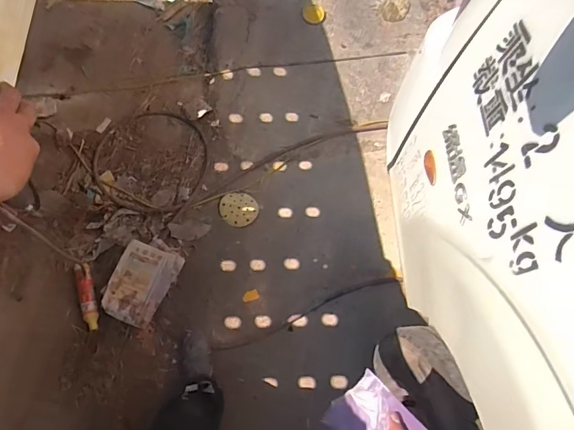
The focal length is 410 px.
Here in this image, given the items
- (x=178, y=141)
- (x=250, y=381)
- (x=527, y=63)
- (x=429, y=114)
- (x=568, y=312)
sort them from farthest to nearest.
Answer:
1. (x=178, y=141)
2. (x=250, y=381)
3. (x=429, y=114)
4. (x=527, y=63)
5. (x=568, y=312)

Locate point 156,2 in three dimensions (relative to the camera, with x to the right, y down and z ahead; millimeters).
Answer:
(-604, -973, 1818)

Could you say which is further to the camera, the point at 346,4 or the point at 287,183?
the point at 346,4

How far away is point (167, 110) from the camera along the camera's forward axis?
165.4 cm

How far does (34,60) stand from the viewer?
1.612 meters

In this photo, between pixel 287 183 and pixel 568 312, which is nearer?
pixel 568 312

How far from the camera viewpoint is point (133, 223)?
4.793ft

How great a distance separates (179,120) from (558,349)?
1.444 m

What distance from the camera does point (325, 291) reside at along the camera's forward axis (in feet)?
4.800

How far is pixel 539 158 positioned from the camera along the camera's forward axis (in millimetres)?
586

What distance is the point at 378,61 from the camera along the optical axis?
181.4 centimetres

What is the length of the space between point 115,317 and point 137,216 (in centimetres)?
36.7

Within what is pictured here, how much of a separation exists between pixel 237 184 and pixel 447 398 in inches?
39.53

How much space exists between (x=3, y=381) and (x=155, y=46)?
4.692ft

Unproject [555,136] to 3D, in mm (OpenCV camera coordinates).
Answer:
(332, -100, 563)

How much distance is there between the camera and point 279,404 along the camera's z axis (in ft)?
4.359

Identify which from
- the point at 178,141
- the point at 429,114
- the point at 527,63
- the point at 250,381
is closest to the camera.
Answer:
the point at 527,63

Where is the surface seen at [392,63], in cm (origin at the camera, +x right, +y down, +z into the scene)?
(43.6, -64.8, 181.7)

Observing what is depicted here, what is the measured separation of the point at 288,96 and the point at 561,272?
133.9cm

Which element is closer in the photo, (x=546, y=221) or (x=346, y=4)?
(x=546, y=221)

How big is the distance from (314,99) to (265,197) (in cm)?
47.6

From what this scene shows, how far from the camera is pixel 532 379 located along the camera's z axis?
1.887 feet

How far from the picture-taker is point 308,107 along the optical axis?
1719 mm
